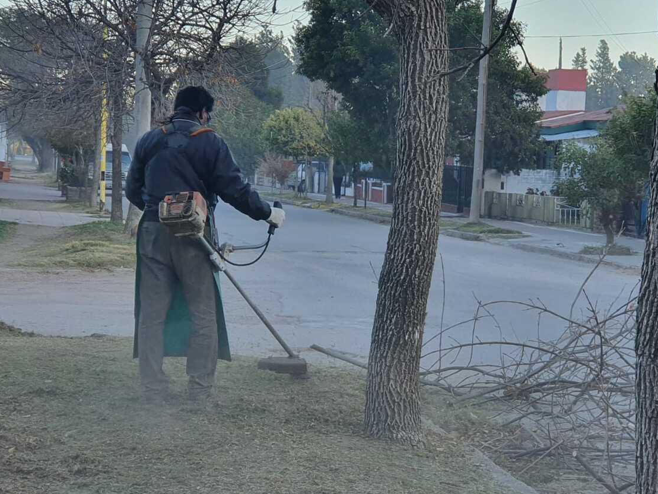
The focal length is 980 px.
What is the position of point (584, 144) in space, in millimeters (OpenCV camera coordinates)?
(8539, -3427, 32428)

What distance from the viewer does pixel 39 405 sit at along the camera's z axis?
5.37 meters

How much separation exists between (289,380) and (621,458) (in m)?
2.20

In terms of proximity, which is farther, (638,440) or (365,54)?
(365,54)

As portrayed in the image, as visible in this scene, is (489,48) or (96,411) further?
(96,411)

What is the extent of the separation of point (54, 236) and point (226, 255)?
51.7 ft

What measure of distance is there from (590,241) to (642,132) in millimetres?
4820

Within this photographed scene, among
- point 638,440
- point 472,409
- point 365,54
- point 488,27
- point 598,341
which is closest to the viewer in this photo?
point 638,440

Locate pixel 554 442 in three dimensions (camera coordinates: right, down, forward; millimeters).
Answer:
(1327, 1148, 5705)

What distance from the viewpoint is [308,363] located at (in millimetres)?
7679

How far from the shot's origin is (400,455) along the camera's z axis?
16.1 feet

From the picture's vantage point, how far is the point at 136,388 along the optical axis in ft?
19.2

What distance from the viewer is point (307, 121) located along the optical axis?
4730cm

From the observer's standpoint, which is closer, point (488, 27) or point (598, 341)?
point (598, 341)

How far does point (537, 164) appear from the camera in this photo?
35.1 metres

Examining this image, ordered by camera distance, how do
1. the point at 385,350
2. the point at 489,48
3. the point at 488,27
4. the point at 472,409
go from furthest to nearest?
the point at 488,27
the point at 472,409
the point at 385,350
the point at 489,48

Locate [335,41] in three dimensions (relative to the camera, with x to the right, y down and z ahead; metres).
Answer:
(0.21, -6.62, 31.56)

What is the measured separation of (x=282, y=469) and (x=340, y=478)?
28 centimetres

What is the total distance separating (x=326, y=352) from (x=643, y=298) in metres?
5.19

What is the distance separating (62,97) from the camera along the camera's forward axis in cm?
1940

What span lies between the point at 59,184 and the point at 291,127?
11234mm

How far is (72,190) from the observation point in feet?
124

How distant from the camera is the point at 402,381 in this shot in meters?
5.19
